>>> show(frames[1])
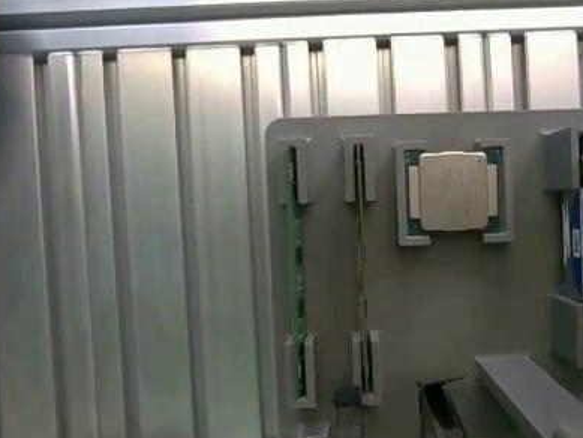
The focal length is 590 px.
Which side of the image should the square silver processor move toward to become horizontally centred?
left
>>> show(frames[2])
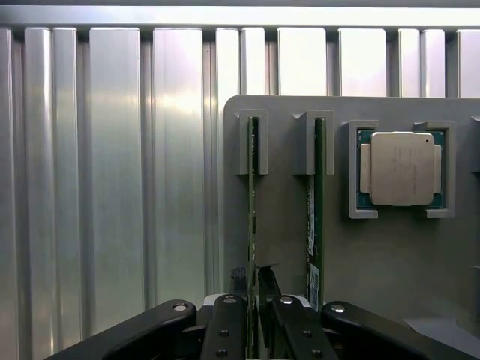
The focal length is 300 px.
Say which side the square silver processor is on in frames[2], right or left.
right
